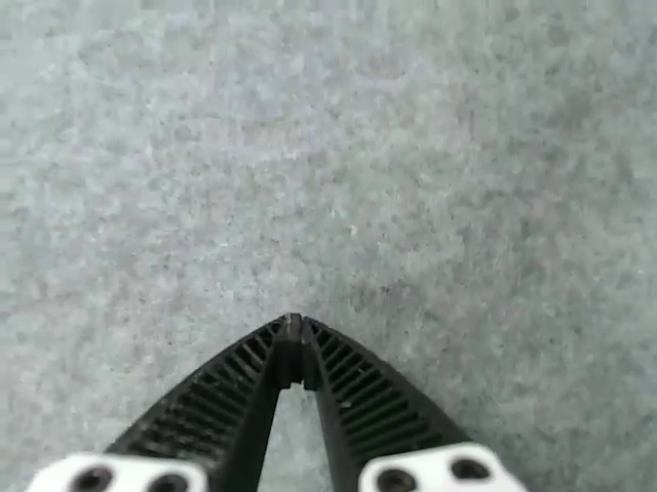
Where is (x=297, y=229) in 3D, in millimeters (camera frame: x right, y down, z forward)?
(-6, -4, 143)

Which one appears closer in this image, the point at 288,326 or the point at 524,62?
the point at 288,326

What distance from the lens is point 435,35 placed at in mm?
148

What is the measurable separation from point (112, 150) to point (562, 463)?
0.534 ft

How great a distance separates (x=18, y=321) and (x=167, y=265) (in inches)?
1.95

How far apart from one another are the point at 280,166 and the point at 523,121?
7.5 centimetres

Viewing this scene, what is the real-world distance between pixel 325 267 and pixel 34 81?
0.380 feet

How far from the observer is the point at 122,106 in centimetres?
15.2

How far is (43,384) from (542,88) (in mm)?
176

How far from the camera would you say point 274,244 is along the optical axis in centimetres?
14.3

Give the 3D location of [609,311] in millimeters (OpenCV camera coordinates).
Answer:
(83, 19, 133)

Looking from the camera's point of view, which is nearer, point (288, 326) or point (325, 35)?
point (288, 326)

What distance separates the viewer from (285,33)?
15.2 centimetres

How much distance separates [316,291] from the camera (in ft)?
0.459

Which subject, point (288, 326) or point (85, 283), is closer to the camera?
point (288, 326)

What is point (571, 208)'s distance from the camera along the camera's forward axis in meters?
0.137

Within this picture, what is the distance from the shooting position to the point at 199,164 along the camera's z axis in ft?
0.485

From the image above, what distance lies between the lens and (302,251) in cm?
14.2

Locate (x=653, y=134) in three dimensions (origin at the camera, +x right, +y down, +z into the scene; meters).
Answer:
(0.099, -0.032, 0.138)

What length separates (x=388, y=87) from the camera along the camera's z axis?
147mm

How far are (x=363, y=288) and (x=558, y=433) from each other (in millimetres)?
67
